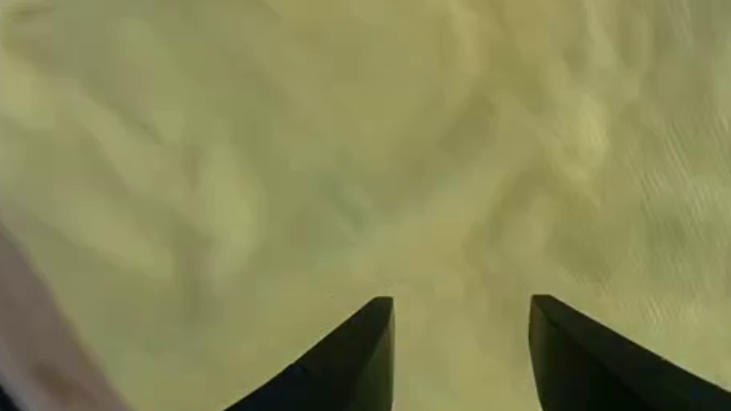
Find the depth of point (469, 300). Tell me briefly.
Its depth is about 167mm.
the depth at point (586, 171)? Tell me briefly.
The camera is 141mm from point (586, 171).
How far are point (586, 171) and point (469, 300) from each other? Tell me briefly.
Around 56mm.
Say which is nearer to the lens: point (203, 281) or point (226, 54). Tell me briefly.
Should be point (226, 54).
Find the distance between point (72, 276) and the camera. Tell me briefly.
I'd estimate 231mm.
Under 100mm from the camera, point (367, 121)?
no
